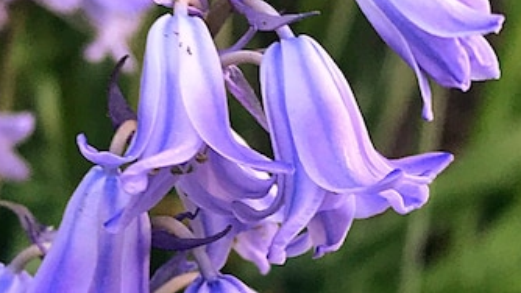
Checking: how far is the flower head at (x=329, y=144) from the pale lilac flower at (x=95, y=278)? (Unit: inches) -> About 0.9 in
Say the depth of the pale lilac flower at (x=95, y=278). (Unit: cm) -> About 14.1 cm
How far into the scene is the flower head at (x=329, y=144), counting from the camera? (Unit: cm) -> About 14.0 cm
